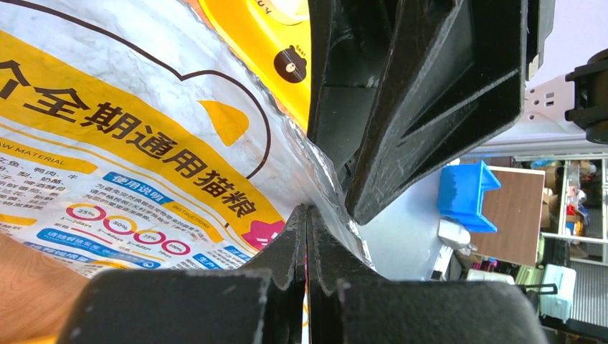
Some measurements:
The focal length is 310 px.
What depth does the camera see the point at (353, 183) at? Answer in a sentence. From the viewpoint of this photo, the point at (353, 183) is 11.7 cm away.
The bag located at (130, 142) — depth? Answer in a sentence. The bag located at (130, 142) has a depth from the camera of 12.2 cm.
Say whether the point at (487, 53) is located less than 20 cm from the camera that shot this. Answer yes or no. yes
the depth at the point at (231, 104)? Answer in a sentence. The range from the camera to the point at (231, 104) is 11.1 cm.
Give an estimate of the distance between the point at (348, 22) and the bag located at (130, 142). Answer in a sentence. The distance from the point at (348, 22) to the bag located at (130, 142) is 9.9 cm.
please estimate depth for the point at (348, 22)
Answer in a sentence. The point at (348, 22) lies at roughly 12.4 cm from the camera.
